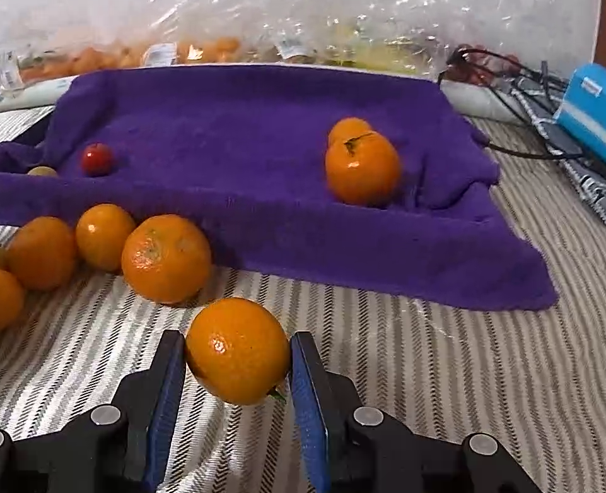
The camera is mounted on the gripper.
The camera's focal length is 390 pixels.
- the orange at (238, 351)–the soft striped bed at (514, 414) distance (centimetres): 12.1
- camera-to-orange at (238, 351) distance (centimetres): 10.2
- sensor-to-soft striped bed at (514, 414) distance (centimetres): 13.5
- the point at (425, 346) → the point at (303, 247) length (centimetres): 7.2
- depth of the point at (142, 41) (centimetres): 43.2
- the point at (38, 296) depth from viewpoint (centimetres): 17.1
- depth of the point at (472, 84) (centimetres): 34.5
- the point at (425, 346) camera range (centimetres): 16.1
